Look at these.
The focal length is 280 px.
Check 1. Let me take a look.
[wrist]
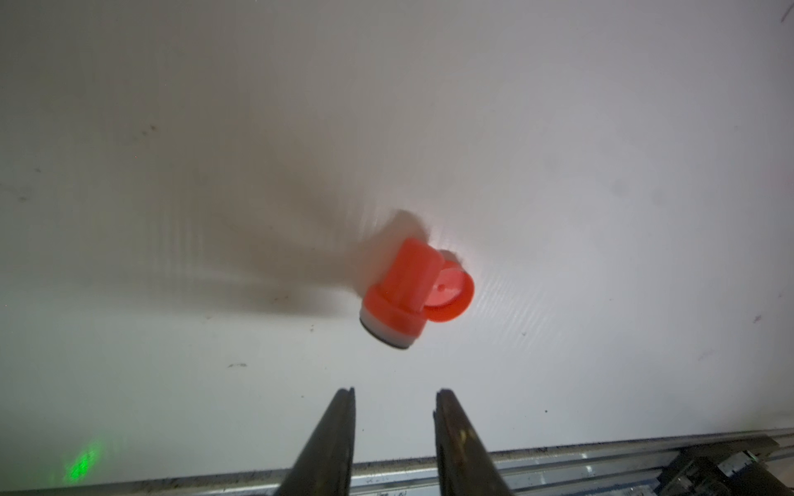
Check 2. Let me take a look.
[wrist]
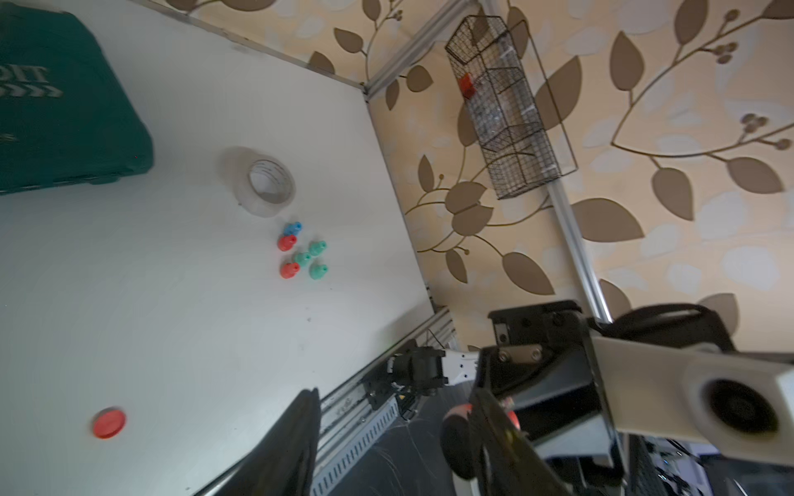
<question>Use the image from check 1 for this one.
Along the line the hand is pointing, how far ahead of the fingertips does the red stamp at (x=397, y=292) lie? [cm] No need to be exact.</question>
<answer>2 cm</answer>
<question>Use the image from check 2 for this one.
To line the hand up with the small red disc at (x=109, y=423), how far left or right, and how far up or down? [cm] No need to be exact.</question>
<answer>left: 33 cm, down: 22 cm</answer>
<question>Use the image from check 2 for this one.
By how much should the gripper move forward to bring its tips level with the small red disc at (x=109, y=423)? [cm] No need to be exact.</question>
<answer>13 cm</answer>
